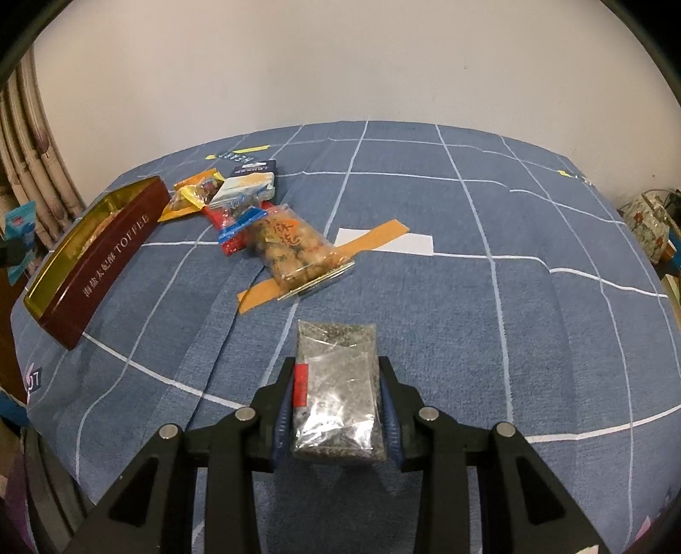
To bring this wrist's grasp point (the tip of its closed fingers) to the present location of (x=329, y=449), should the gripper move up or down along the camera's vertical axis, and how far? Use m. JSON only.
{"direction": "down", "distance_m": 0.019}

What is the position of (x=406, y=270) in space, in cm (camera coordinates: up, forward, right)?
(1.6, 16.9, 4.7)

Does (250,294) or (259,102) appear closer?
(250,294)

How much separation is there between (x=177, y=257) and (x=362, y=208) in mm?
178

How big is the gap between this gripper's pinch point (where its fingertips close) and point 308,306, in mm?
46

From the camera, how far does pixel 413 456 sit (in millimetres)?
63

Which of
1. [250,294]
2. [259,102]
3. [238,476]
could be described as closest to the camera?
[238,476]

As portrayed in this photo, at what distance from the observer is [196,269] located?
197 millimetres

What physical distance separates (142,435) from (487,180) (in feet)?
1.259

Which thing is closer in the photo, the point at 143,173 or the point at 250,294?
the point at 250,294

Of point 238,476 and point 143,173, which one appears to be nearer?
point 238,476

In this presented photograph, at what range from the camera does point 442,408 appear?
4.35 inches

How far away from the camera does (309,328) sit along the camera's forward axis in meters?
0.116

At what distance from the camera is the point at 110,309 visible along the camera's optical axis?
185 millimetres

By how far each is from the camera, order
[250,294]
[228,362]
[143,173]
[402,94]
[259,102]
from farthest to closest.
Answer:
[143,173]
[259,102]
[402,94]
[250,294]
[228,362]

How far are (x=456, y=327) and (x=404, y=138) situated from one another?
0.328 metres

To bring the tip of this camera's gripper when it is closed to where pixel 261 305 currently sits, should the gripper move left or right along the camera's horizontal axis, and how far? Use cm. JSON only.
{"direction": "left", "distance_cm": 4.9}

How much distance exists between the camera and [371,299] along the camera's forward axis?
6.22 inches

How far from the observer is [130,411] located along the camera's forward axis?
12.0cm

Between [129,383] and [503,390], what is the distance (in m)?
0.235

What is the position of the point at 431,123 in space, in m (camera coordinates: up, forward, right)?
(0.318, 0.387, 0.179)

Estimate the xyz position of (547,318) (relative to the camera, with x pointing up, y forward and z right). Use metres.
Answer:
(-0.016, 0.129, 0.139)

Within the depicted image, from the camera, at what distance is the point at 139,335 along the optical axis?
0.527 feet

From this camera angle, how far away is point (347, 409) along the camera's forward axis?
0.092 m

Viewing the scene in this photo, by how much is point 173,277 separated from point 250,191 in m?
0.104

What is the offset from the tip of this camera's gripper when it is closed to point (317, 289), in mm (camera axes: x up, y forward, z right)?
(40, 39, -12)

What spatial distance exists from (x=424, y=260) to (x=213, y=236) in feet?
0.615
